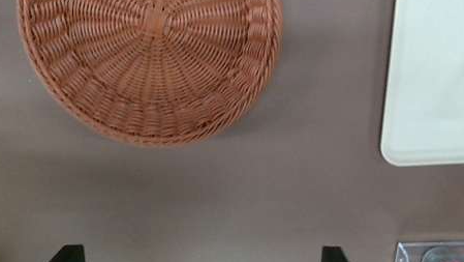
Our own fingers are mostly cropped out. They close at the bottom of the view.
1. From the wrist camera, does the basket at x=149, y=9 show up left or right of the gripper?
left
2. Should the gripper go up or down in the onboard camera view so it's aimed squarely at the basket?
up
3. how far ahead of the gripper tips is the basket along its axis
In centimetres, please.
approx. 33.8 cm
